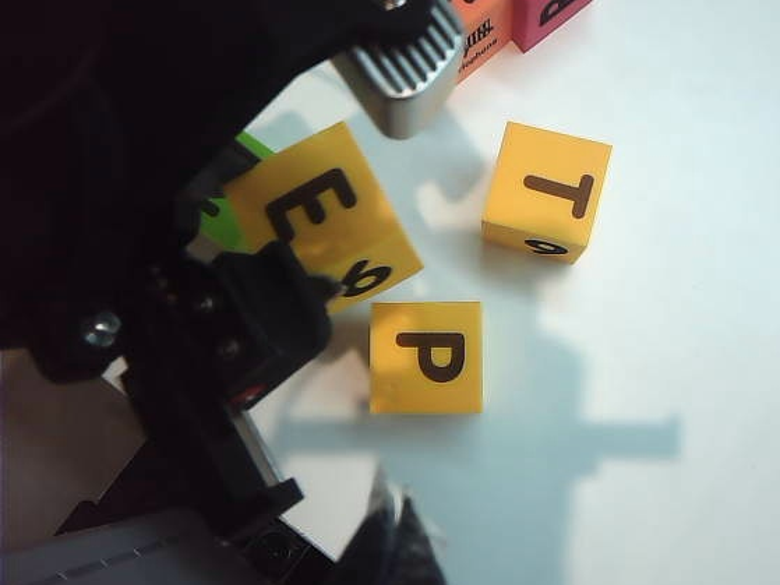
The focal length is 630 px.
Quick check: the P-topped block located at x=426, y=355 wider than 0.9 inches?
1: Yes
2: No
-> 1
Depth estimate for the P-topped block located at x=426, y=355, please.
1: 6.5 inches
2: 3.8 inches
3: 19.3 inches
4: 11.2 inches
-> 4
